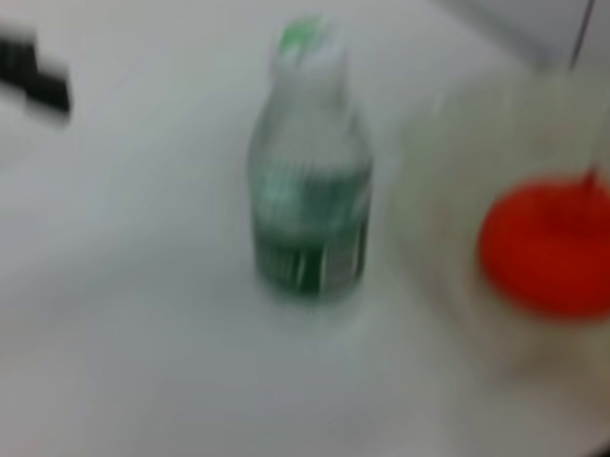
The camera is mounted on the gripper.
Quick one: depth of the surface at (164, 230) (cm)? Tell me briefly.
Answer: Seen from the camera, the surface at (164, 230) lies at a depth of 46.5cm.
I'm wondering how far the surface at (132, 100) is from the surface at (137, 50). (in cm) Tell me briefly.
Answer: The real-world distance between the surface at (137, 50) and the surface at (132, 100) is approximately 5.3cm.
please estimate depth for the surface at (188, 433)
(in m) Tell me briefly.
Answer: The distance between the lens and the surface at (188, 433) is 0.388m.
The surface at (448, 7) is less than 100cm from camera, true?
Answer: Yes
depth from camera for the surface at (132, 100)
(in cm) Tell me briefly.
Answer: The camera sees the surface at (132, 100) at a depth of 53.6cm.
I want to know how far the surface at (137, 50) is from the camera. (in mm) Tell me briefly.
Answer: Measured from the camera, the surface at (137, 50) is 570mm away.
